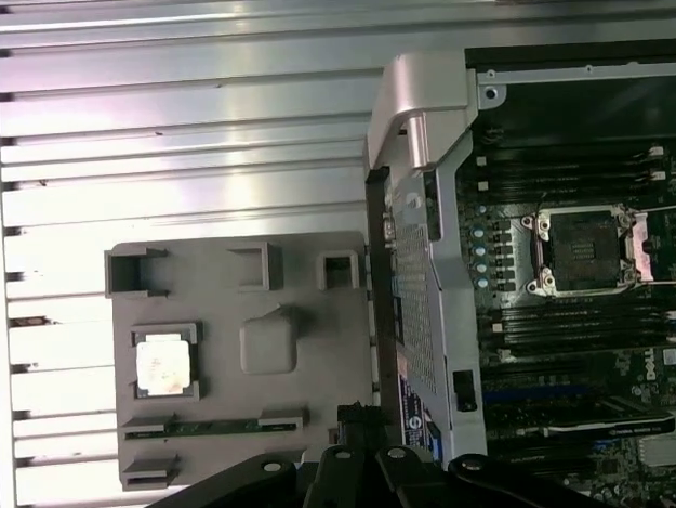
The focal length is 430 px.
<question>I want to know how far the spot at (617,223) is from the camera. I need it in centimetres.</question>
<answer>The camera is 36.1 centimeters from the spot at (617,223).</answer>
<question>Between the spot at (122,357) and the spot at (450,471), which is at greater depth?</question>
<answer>The spot at (122,357) sits farther back.</answer>
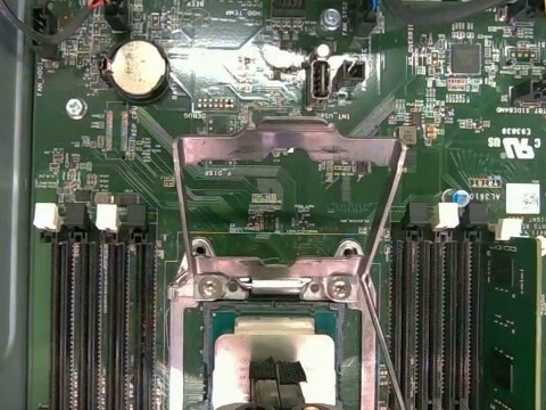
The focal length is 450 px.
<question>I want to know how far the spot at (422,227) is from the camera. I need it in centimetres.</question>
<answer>The camera is 16.6 centimeters from the spot at (422,227).</answer>
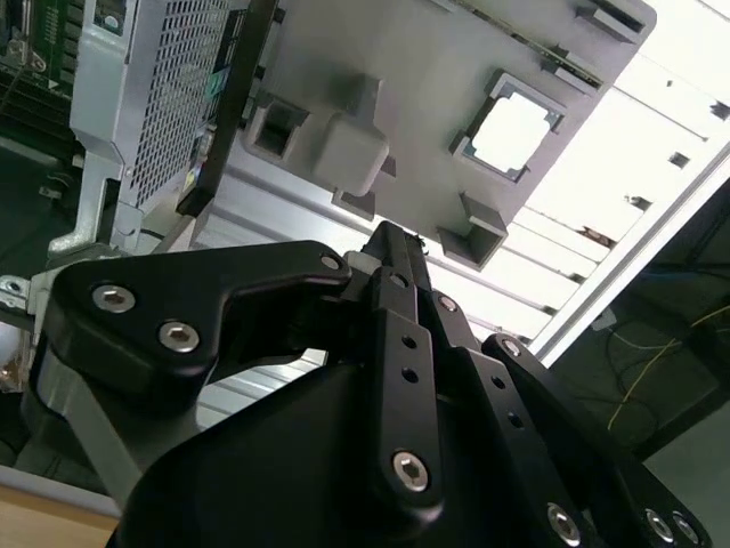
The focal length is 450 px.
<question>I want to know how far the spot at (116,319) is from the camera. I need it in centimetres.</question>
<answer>The camera is 6.8 centimeters from the spot at (116,319).</answer>
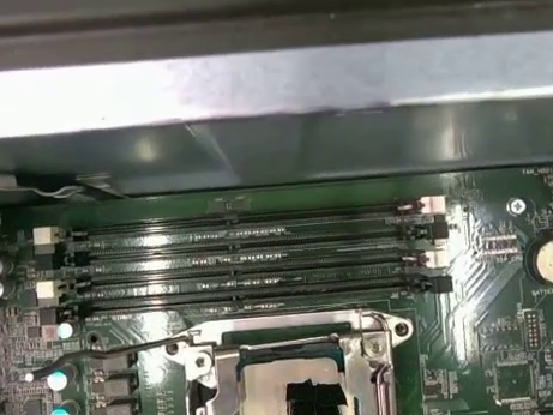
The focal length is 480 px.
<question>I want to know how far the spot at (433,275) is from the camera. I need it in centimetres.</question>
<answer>The camera is 18.2 centimeters from the spot at (433,275).</answer>
